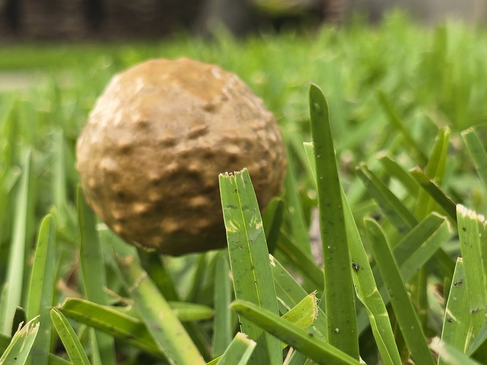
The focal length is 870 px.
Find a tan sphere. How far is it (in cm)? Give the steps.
Position in the image: (175, 151)
Edges: (90, 202), (261, 103)
Apparent size = sqrt((261 - 90)**2 + (202 - 103)**2) = 198 px
Physical size ~ 4.5 cm
Distance = focal length * physical size / apparent size = 870 * 4.5 / 198 = 19.8 cm
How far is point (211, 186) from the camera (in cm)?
19.5
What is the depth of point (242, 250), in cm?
16.7
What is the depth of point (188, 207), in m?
0.195
